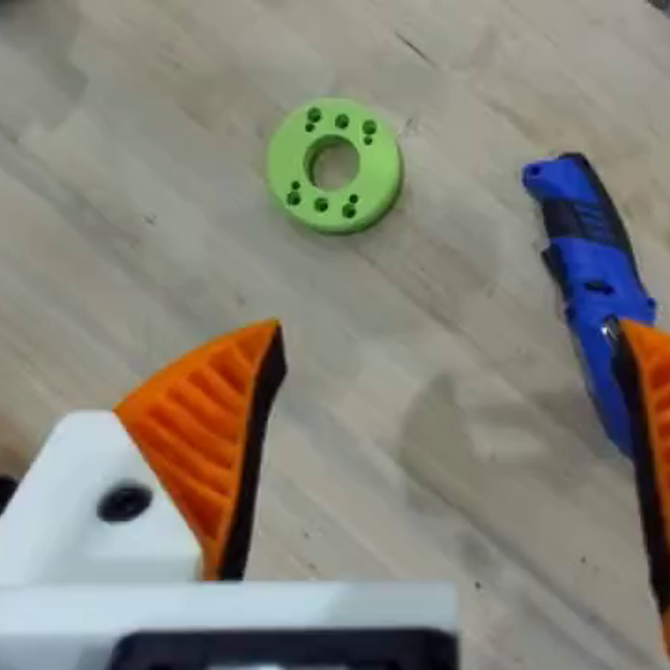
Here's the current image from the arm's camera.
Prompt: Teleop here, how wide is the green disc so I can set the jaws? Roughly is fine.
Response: It measures about 89 mm.

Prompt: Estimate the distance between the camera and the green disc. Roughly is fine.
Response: It's 454 mm away.

